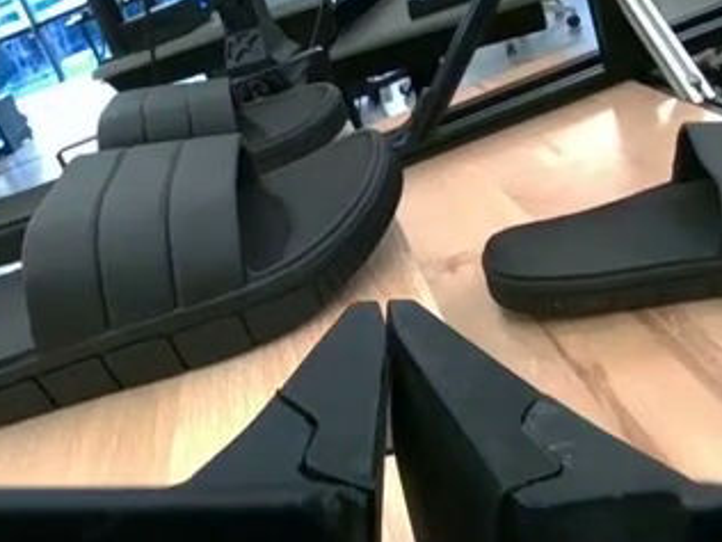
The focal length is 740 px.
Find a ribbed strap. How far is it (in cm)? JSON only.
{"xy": [131, 245], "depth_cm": 23.8}
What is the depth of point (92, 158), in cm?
29.3
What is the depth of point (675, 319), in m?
0.407
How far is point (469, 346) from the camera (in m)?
0.087
